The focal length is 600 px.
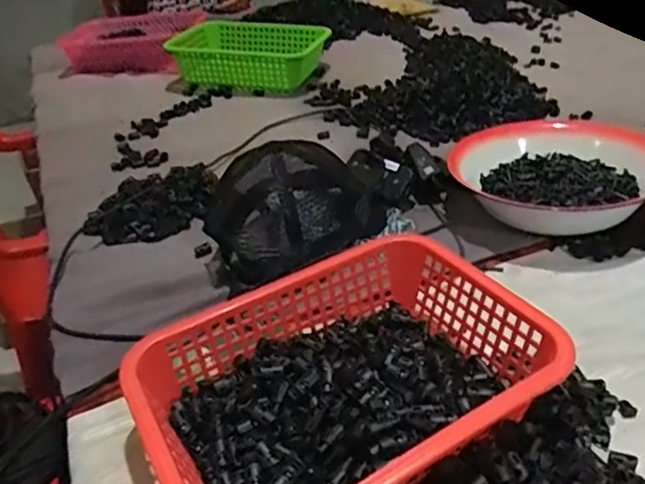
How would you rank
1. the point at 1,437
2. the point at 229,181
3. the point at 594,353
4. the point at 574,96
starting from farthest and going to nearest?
the point at 574,96
the point at 1,437
the point at 229,181
the point at 594,353

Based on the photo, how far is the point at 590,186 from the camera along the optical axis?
2.379 feet

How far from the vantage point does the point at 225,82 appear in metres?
1.15

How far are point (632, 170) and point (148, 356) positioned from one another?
0.59 metres

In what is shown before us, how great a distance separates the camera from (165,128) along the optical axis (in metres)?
1.03

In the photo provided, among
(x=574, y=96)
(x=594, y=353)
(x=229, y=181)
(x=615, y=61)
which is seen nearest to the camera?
(x=594, y=353)

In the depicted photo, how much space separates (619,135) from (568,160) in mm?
75

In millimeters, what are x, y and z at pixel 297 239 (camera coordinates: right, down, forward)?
(-26, -2, 635)

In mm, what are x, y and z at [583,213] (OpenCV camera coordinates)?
(294, -32, 675)

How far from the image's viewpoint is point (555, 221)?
68.5 cm

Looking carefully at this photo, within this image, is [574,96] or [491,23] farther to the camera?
[491,23]

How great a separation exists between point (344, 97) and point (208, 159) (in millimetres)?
310

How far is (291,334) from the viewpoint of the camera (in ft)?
1.79

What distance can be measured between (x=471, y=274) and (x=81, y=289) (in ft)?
1.34

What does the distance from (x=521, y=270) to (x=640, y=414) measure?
201 millimetres

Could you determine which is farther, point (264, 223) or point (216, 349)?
point (264, 223)

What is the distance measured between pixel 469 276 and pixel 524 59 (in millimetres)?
875

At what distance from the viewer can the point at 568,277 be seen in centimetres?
63.7

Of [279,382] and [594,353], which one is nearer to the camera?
[279,382]

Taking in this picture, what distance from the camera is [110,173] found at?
881 millimetres

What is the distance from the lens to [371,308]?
0.58 metres

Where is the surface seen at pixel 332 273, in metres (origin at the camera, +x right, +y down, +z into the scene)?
(0.009, 0.029, 0.550)

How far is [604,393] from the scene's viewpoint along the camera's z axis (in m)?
0.49
